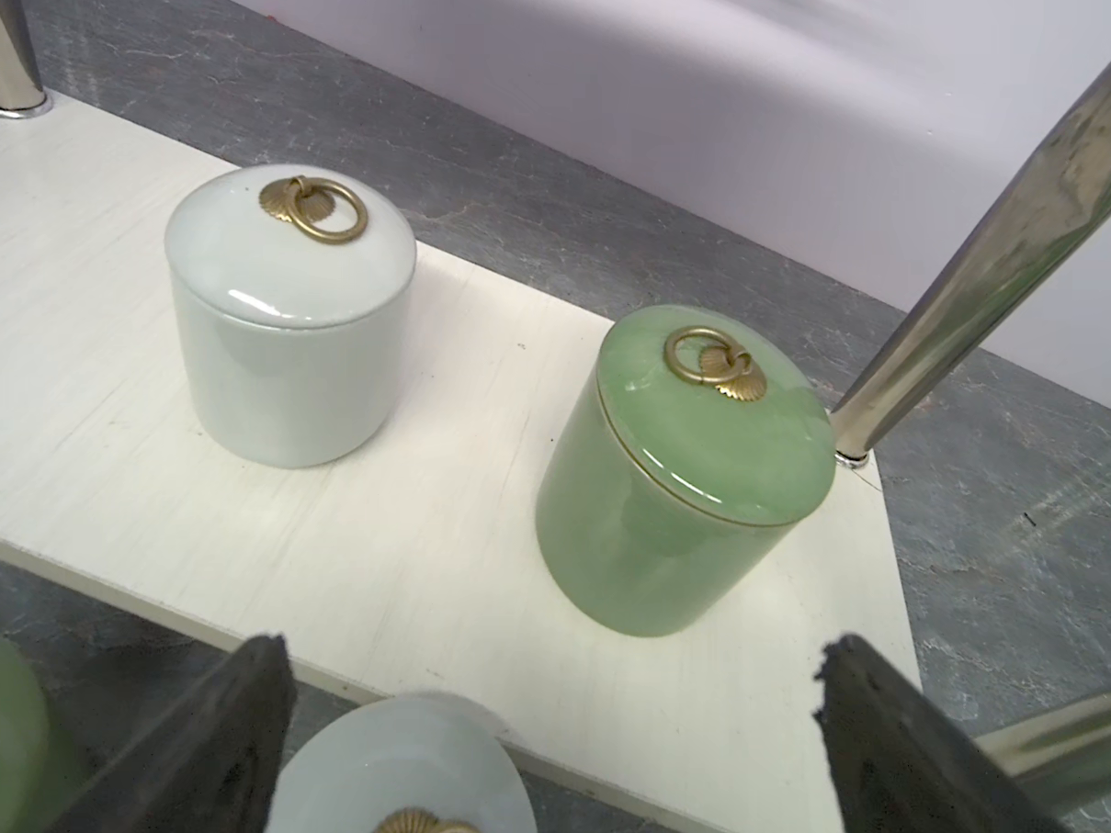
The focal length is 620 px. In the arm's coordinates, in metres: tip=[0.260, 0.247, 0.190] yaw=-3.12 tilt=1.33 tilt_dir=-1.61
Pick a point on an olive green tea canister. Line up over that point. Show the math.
Olive green tea canister: pixel (693, 461)
Spot straight below the gripper: (459, 830)
Gap right in the picture ≈ 0.049 m
Gap up in the picture ≈ 0.069 m
Picture right, in the arm's axes = (cos(yaw), sin(yaw)) = (cos(-3.12), sin(-3.12)) = (-1.000, -0.022)
Picture up, in the arm's axes = (-sin(yaw), cos(yaw)) = (0.022, -1.000)
Move = gap right × picture right + gap up × picture up = 0.049 × (-1.000, -0.022) + 0.069 × (0.022, -1.000) = (-0.047, -0.070) m
New position = tip + move = (0.260, 0.247) + (-0.047, -0.070) = (0.213, 0.177) m
Distance to move = √((-0.047)² + (-0.070)²) = 0.084 m
Lined up to begin with (within 0.02 m)? 0.084 ≥ 0.02, so no
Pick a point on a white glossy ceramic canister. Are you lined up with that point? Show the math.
White glossy ceramic canister: pixel (289, 292)
Spot straight below the gripper: (459, 830)
Gap right in the picture ≈ -0.073 m
Gap up in the picture ≈ 0.104 m
Picture right, in the arm's axes = (cos(yaw), sin(yaw)) = (cos(-3.12), sin(-3.12)) = (-1.000, -0.022)
Picture up, in the arm's axes = (-sin(yaw), cos(yaw)) = (0.022, -1.000)
Move = gap right × picture right + gap up × picture up = -0.073 × (-1.000, -0.022) + 0.104 × (0.022, -1.000) = (0.075, -0.102) m
New position = tip + move = (0.260, 0.247) + (0.075, -0.102) = (0.335, 0.145) m
Distance to move = √(0.075² + (-0.102)²) = 0.127 m
Lined up (within 0.02 m)? 0.127 ≥ 0.02, so no
